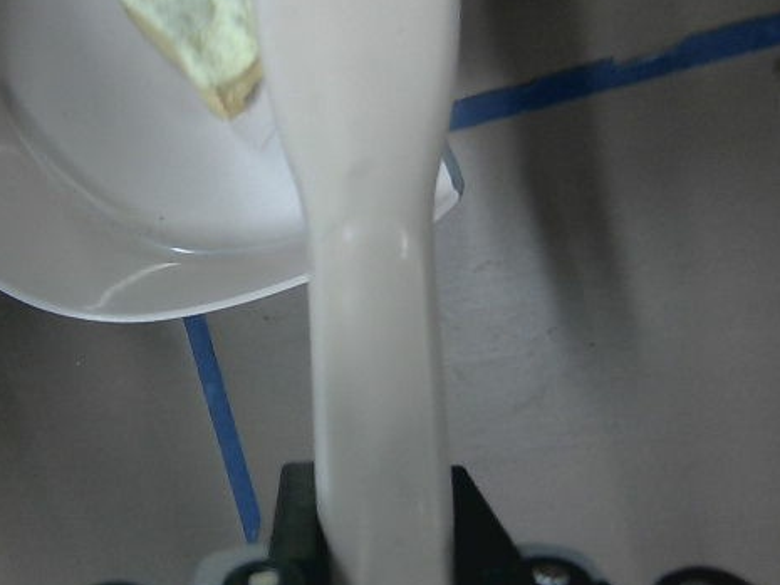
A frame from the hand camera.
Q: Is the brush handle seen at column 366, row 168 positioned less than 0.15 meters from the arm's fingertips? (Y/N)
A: Y
